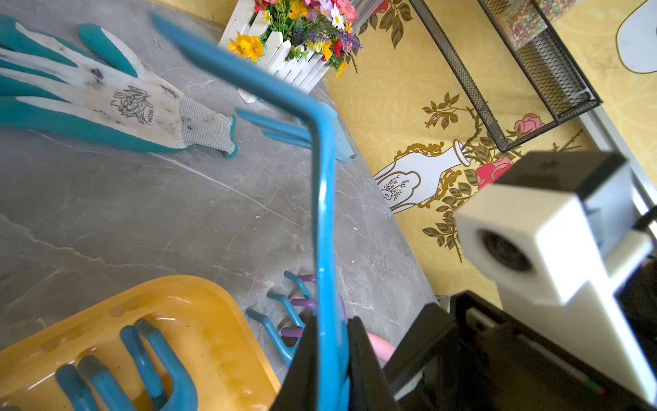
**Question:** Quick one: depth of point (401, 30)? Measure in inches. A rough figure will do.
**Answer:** 23 inches

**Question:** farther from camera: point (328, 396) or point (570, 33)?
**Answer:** point (570, 33)

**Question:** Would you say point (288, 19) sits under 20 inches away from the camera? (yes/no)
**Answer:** yes

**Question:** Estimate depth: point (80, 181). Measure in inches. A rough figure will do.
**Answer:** 8 inches

